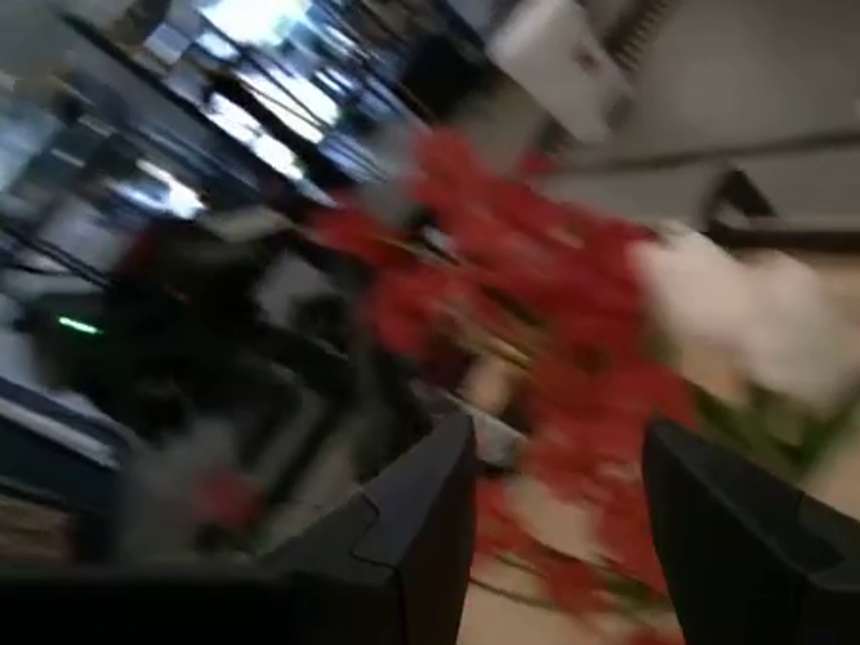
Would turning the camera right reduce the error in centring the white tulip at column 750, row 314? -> yes
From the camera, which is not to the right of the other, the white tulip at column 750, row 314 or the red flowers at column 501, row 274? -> the red flowers
